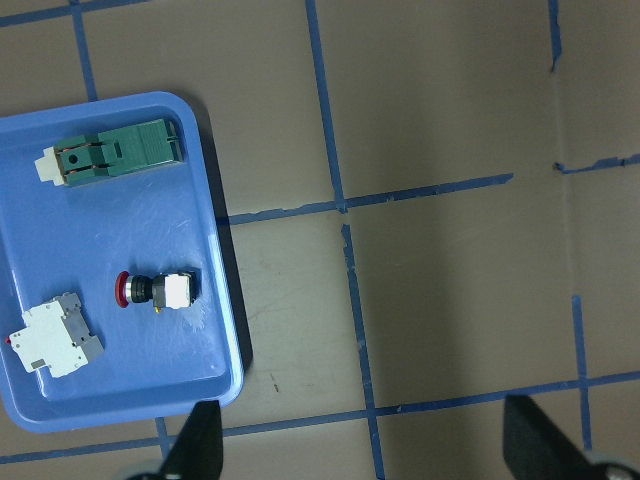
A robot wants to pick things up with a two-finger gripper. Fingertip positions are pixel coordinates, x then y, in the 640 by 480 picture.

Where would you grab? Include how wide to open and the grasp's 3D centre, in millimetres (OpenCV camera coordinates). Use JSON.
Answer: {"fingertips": [[160, 262], [161, 316]], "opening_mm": 60, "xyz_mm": [-174, 51, 500]}

